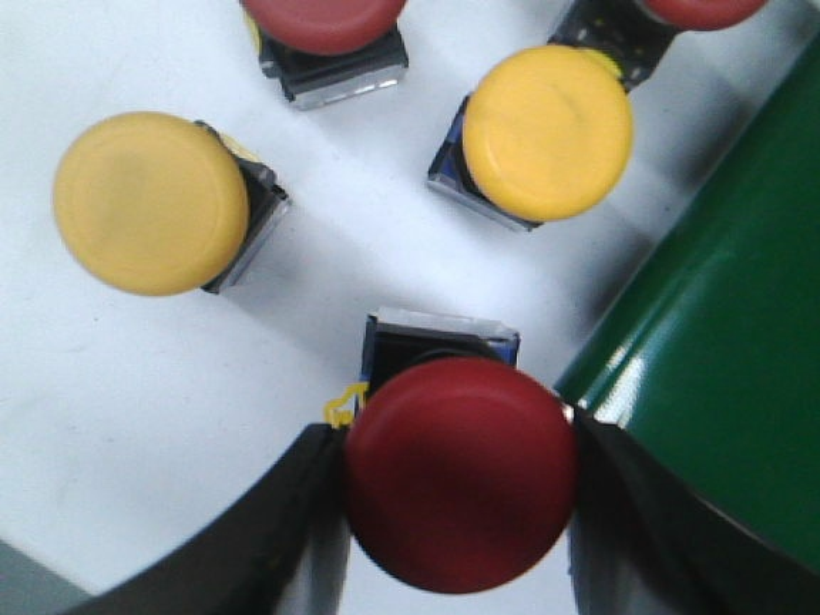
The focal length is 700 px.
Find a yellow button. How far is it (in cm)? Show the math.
Pixel: (150, 192)
Edges: (151, 113), (151, 293)
Apparent size = 293 - 113 = 180 px
Real size ≈ 3.8 cm
Depth = focal length * real size / apparent size = 700 * 3.8 / 180 = 14.8 cm
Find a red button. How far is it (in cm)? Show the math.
Pixel: (460, 451)
Edges: (457, 357), (465, 591)
Apparent size = sqrt((465 - 457)^2 + (591 - 357)^2) = 234 px
Real size ≈ 3.7 cm
Depth = focal length * real size / apparent size = 700 * 3.7 / 234 = 11.1 cm
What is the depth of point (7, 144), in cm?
21.3
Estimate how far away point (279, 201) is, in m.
0.201
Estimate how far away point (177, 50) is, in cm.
21.6
